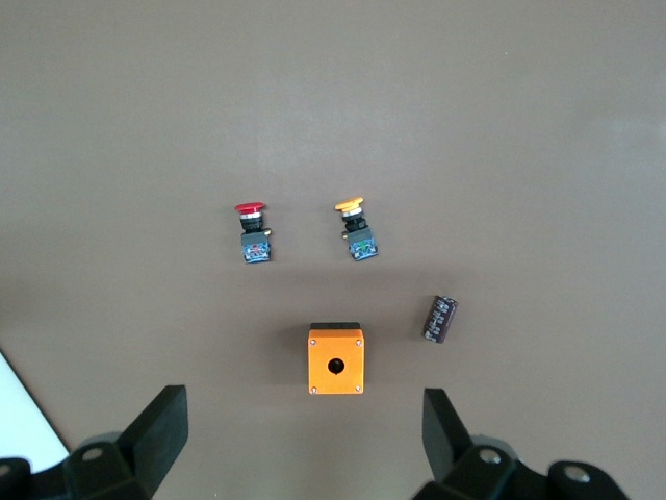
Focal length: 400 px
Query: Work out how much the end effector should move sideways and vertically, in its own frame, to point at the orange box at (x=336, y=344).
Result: 1.5 cm right, 10.0 cm down
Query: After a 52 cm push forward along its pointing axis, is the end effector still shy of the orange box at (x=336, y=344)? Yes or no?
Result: No
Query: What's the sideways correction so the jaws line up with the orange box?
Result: 1.5 cm right
